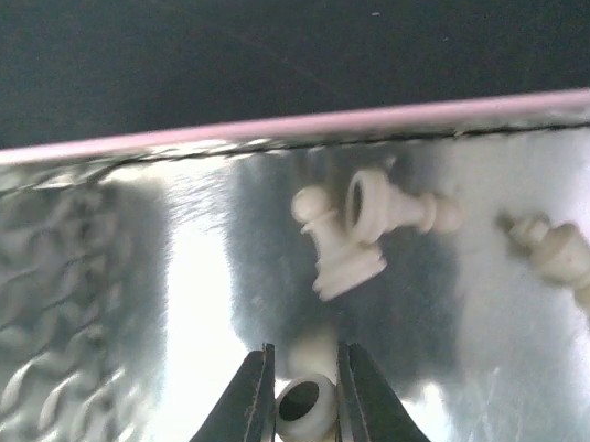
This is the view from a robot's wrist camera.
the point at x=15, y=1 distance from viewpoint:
11 cm.
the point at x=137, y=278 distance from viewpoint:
11 cm.
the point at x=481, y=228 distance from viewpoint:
10 cm.
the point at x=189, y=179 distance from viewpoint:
11 cm.
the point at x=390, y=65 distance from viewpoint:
10 cm.
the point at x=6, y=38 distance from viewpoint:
11 cm.
